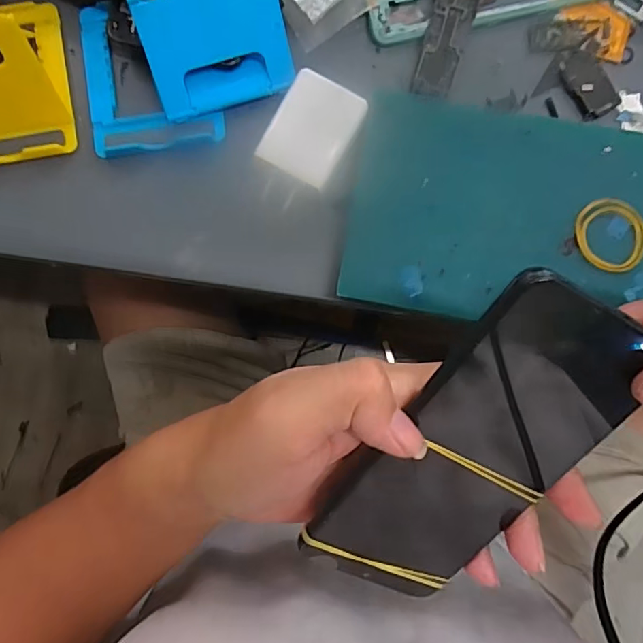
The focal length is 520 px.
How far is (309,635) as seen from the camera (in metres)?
0.239

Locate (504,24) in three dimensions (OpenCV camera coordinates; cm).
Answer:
(9.7, -15.7, 27.8)

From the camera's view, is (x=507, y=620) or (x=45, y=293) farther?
(x=45, y=293)

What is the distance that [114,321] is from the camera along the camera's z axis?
1.864 feet

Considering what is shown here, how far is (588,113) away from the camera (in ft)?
0.917

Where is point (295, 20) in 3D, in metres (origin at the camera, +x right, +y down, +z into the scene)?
(-0.014, -0.163, 0.279)

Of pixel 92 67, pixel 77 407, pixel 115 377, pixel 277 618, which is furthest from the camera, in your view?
pixel 77 407

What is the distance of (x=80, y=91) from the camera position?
0.275 m

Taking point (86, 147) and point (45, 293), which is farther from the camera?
point (45, 293)

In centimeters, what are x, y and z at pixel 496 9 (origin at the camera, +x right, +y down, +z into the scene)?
(9.2, -16.6, 27.8)

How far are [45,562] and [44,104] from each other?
0.242 metres

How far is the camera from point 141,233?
28.1 cm

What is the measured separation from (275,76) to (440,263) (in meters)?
0.130

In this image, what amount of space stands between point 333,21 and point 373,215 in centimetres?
11.0

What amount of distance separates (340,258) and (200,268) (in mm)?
77

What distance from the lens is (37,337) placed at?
98.1 centimetres

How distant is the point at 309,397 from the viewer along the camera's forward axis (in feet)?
0.601

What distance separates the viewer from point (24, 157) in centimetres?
26.7

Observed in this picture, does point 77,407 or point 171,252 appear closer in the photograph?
point 171,252

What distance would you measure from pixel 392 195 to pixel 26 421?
3.155ft

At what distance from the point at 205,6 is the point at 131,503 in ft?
0.799

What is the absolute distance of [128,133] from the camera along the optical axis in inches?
10.94

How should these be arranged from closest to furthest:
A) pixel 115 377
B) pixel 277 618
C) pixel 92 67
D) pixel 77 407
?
pixel 277 618, pixel 92 67, pixel 115 377, pixel 77 407
